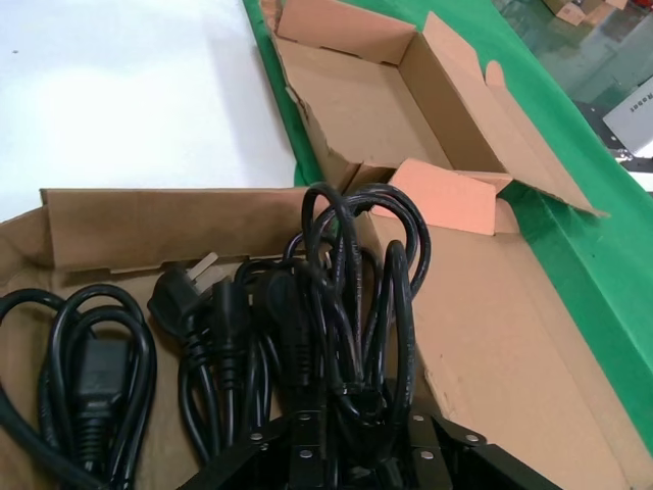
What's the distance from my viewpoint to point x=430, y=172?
~32.7 centimetres
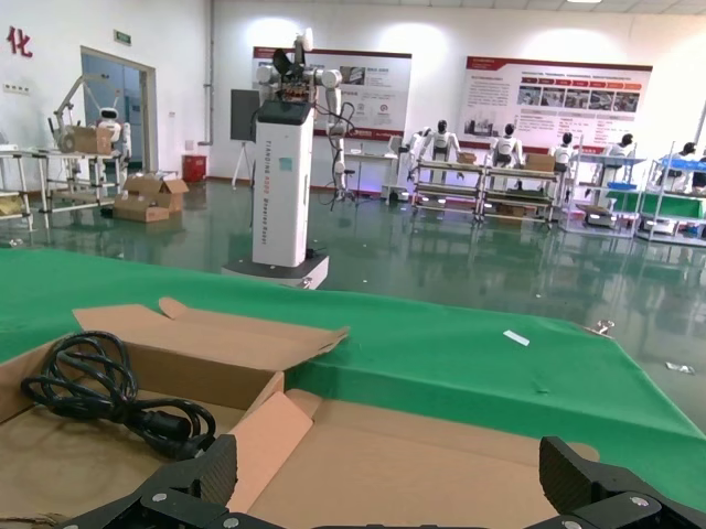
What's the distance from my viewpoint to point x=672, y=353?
~251.9 centimetres
